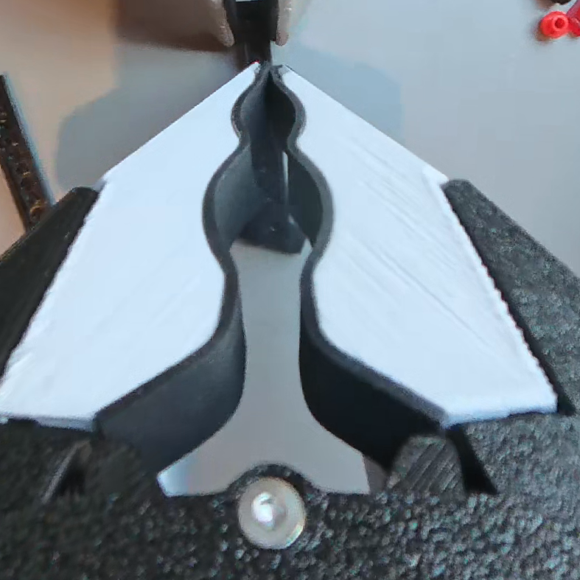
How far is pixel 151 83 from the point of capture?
148 mm

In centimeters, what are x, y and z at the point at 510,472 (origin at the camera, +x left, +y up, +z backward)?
(-2.2, -1.6, -6.6)

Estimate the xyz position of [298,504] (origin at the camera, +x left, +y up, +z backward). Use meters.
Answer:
(-0.001, -0.018, -0.060)

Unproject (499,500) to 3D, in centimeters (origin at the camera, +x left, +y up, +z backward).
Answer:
(-2.0, -1.8, -6.4)

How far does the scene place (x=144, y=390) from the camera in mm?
70

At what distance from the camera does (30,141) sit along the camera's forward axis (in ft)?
0.484

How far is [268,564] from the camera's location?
0.184 ft

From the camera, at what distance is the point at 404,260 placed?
0.278 feet

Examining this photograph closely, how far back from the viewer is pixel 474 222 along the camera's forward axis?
90 mm

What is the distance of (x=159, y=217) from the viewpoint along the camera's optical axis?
0.089 m

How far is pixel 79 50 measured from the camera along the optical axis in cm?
14.2

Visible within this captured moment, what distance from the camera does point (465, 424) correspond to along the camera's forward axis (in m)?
0.070
